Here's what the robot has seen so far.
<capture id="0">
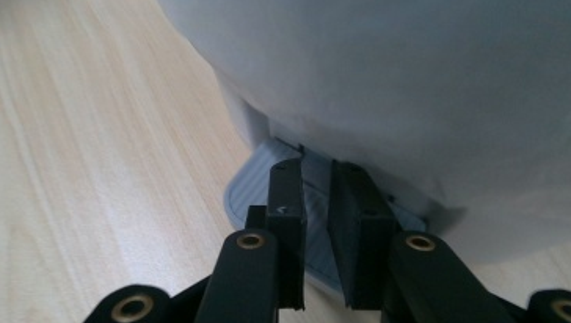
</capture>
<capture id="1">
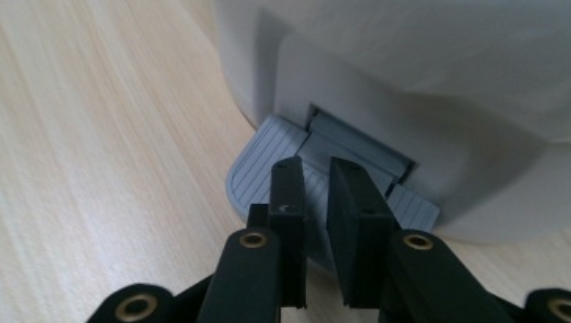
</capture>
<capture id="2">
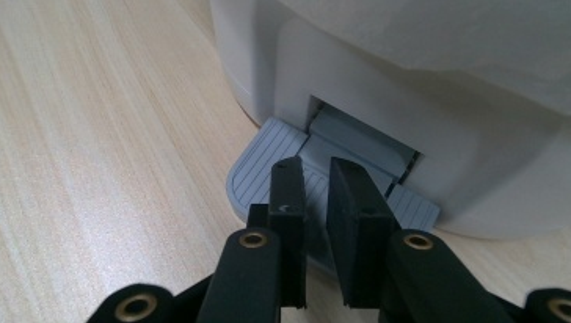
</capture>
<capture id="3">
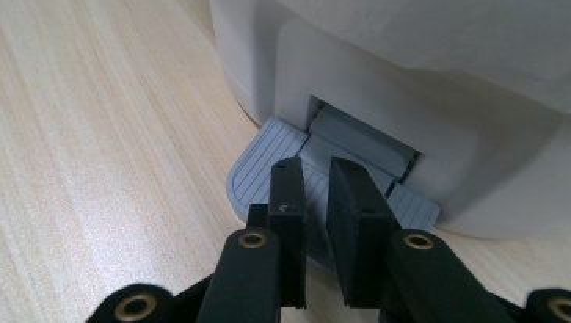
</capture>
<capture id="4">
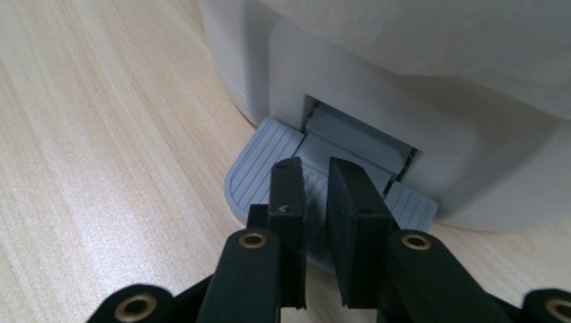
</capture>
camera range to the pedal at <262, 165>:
4.0 inches
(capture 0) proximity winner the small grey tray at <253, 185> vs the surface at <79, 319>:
The small grey tray at <253, 185>
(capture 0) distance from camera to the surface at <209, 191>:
6.2 inches
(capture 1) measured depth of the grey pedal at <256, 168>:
4.0 inches
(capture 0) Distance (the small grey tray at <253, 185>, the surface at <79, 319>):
3.8 inches
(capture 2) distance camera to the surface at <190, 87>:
6.0 inches
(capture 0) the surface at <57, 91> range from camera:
7.4 inches
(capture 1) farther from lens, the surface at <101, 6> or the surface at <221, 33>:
The surface at <101, 6>
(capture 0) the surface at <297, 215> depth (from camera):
2.8 inches
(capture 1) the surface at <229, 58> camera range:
4.9 inches
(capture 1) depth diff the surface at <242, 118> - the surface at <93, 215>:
1.1 inches
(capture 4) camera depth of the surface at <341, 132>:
3.9 inches
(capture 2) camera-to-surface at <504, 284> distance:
4.7 inches
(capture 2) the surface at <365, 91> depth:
3.4 inches
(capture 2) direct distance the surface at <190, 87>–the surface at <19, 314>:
4.0 inches
